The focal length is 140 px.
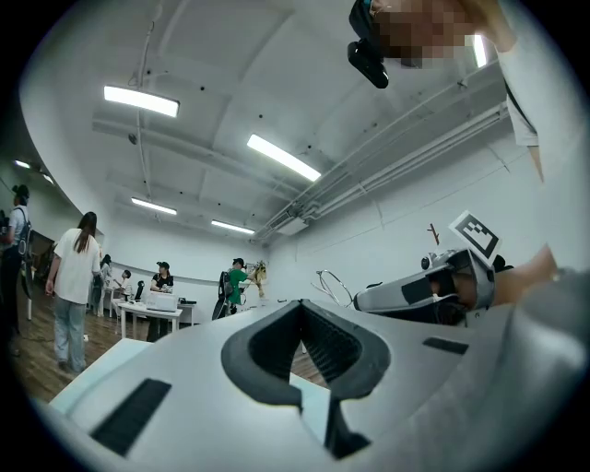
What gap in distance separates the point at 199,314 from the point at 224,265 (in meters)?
1.69

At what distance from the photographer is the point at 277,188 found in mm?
3269

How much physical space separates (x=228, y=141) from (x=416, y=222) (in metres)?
3.72

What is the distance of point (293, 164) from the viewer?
1.98 m

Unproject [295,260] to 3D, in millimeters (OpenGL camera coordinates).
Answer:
(-56, -808, -4164)

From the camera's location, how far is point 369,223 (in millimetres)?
2723

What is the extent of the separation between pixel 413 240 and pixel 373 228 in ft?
2.64

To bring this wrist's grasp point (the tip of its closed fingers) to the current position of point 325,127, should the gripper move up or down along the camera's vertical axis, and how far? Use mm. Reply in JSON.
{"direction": "up", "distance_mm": 1994}

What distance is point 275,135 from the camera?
2225 mm

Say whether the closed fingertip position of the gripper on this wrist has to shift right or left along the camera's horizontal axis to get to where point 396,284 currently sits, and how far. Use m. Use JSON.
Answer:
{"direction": "right", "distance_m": 0.089}

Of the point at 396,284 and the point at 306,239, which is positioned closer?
the point at 396,284

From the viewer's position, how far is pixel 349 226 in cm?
307.4

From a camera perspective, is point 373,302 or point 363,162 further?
point 363,162

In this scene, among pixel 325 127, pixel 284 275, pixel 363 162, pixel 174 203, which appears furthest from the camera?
pixel 284 275

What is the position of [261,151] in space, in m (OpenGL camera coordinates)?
(-0.493, 1.128, -1.720)

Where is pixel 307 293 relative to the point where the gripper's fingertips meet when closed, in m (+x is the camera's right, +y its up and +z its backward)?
(0.255, -1.506, -3.344)

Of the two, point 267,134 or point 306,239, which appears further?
point 306,239

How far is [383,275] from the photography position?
223.1 centimetres

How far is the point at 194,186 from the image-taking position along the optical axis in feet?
9.43

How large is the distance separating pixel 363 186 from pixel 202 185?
3.53m

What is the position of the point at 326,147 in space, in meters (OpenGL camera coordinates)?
(0.593, 1.731, -2.520)

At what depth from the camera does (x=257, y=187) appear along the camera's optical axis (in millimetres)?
2969

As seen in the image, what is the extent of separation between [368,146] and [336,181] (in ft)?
3.24

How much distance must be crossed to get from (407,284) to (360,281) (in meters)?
2.82

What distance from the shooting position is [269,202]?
3.76 meters

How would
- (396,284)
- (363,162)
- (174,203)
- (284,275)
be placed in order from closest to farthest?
(396,284), (363,162), (174,203), (284,275)

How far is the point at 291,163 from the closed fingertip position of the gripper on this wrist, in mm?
2155
